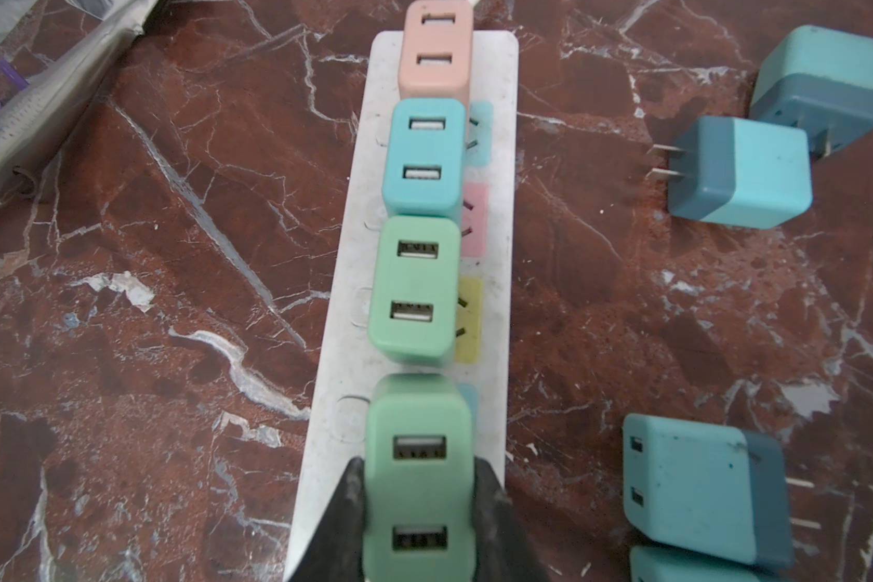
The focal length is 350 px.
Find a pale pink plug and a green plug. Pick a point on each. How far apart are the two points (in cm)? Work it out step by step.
Pale pink plug: pixel (435, 58), depth ≈ 12.7 cm
Green plug: pixel (418, 548), depth ≈ 7.3 cm
Difference across the image ≈ 12.6 cm
Depth difference = 12.7 − 7.3 = 5.4 cm
Total distance = √(difference across the image² + depth difference²) = √(12.6² + 5.4²) = 13.7 cm
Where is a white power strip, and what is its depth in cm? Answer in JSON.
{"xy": [352, 368], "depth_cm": 14.4}
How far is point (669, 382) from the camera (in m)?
0.16
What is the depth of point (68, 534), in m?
0.17
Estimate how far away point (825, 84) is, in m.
0.16
